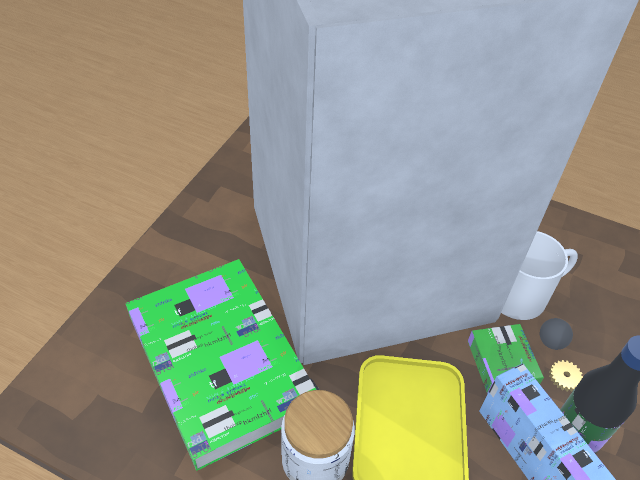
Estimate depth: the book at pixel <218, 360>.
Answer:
0.844 meters
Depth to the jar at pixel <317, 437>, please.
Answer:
0.705 meters
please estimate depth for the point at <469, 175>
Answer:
0.677 meters
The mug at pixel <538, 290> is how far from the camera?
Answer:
0.889 meters
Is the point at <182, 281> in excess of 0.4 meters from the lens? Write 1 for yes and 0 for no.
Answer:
1
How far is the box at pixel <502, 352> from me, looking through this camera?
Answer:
0.874 meters
